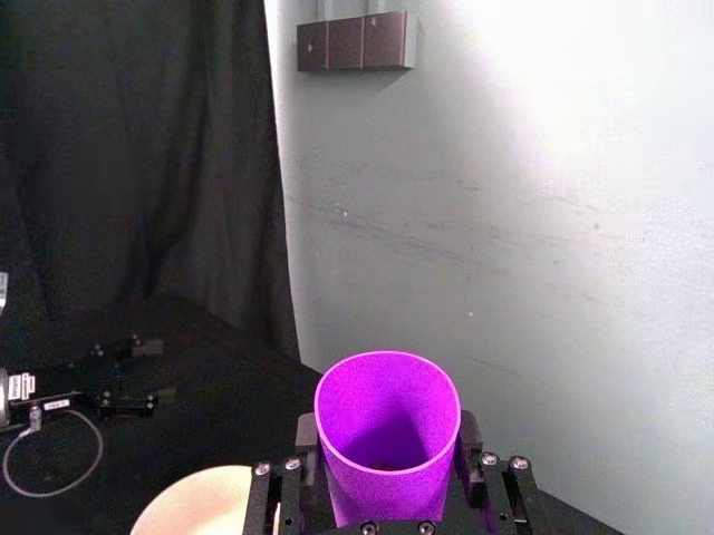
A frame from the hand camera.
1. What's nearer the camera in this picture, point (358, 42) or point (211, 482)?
point (211, 482)
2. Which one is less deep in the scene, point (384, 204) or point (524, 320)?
point (524, 320)
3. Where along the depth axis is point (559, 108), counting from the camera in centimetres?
64.4 centimeters
